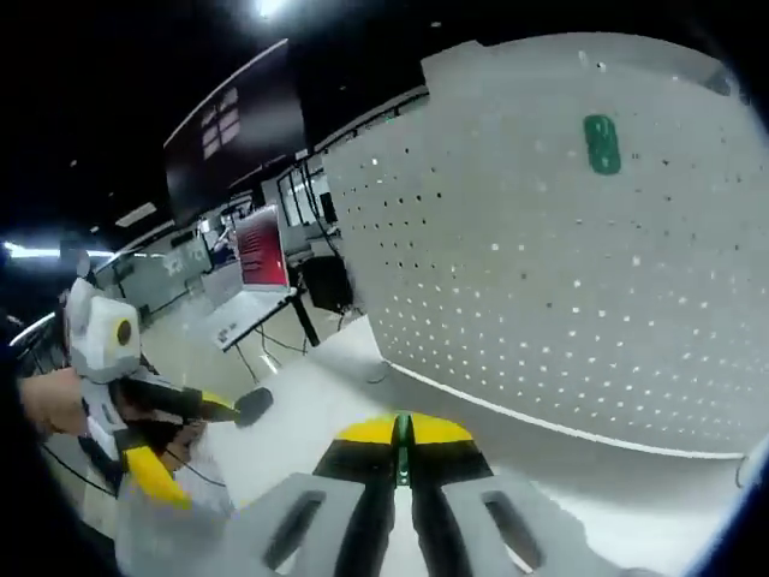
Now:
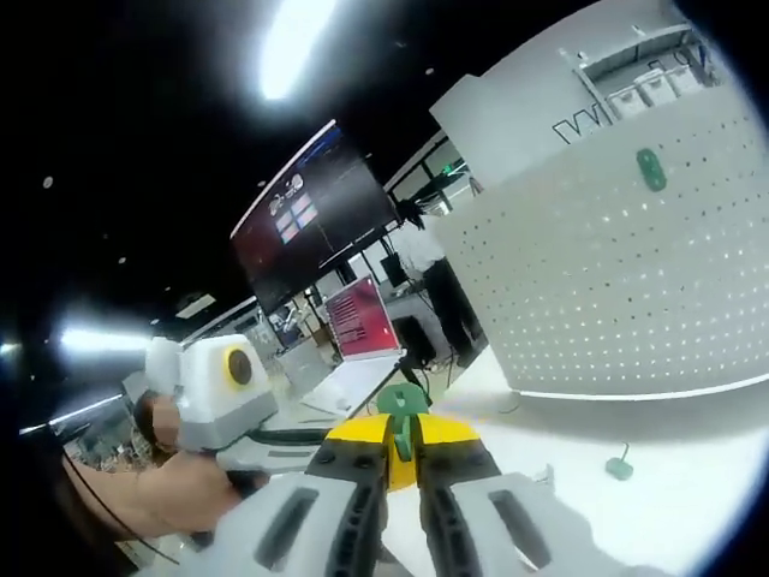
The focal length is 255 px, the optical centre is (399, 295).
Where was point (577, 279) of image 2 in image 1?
[463, 255]
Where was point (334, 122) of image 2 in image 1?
[286, 41]
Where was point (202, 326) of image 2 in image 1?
[139, 236]
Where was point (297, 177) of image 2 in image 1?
[233, 91]
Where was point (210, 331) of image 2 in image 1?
[146, 242]
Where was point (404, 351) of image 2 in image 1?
[293, 290]
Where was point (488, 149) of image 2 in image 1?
hidden
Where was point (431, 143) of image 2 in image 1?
[411, 94]
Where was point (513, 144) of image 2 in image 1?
hidden
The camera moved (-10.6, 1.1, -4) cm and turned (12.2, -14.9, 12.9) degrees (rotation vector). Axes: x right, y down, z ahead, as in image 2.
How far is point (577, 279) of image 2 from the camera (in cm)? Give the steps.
In image 1: (463, 255)
Lens distortion: too large to triangulate
Depth ≈ 26.7 cm
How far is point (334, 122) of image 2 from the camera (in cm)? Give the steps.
In image 1: (286, 41)
Lens distortion: too large to triangulate
Depth ≈ 54.3 cm
